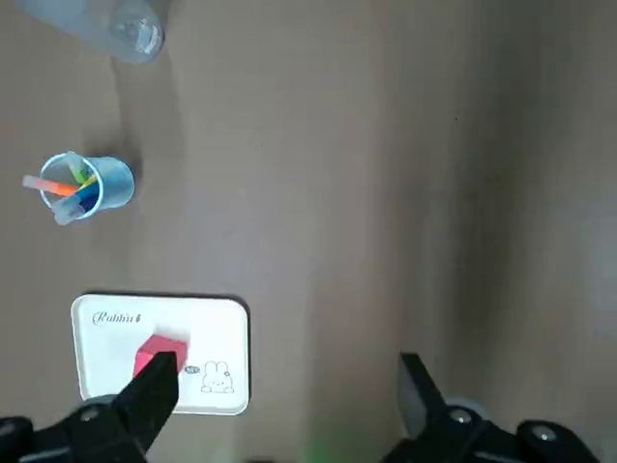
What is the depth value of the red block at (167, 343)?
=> 0.64 m
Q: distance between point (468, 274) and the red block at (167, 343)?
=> 0.52 m
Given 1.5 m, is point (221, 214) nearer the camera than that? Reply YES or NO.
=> YES
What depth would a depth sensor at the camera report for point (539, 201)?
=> 0.59 m
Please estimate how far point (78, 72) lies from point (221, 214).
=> 0.31 m
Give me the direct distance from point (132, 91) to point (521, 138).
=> 0.60 m
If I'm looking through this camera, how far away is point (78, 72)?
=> 0.58 m
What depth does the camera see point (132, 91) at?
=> 0.58 m
